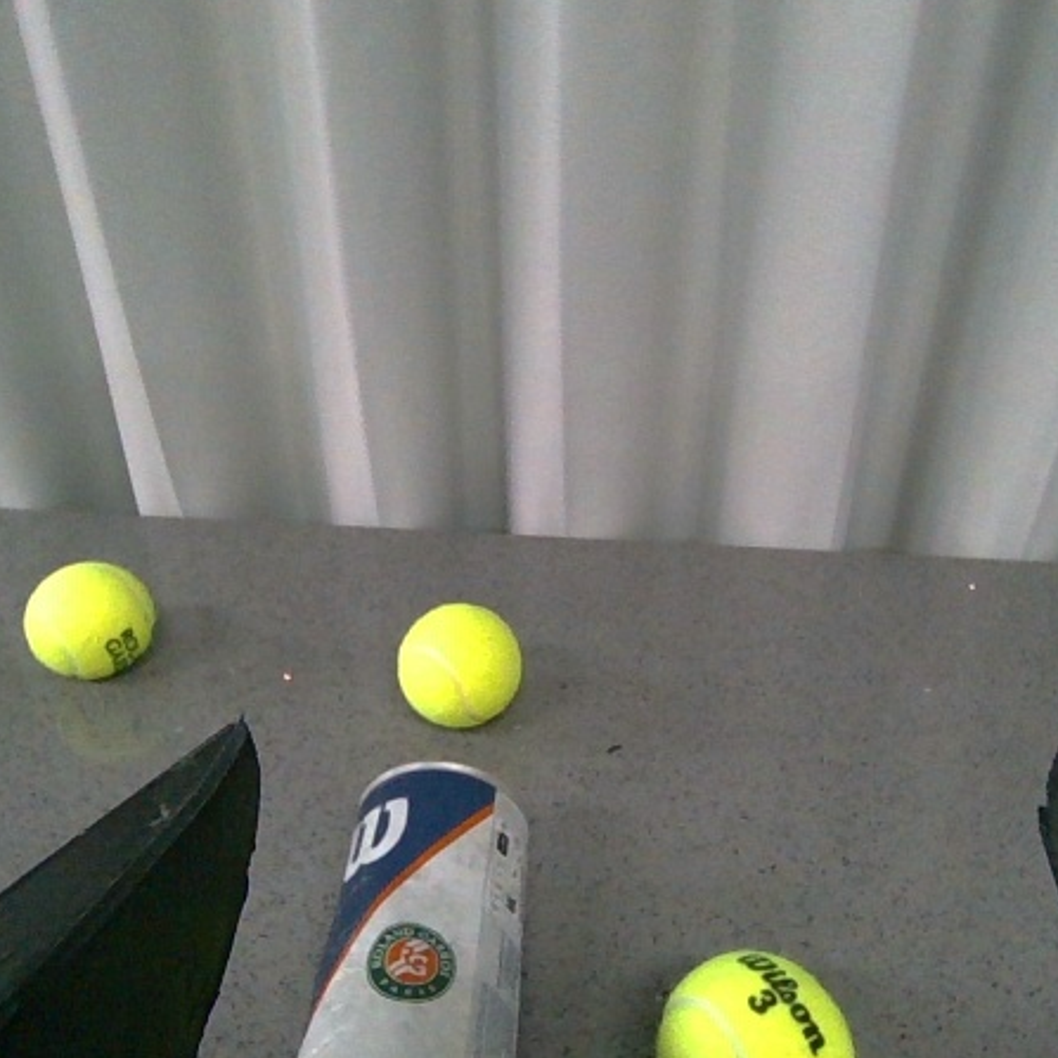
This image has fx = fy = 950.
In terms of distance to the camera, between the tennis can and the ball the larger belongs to the ball.
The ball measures 6.8 cm across.
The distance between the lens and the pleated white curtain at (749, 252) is 61.7 cm.
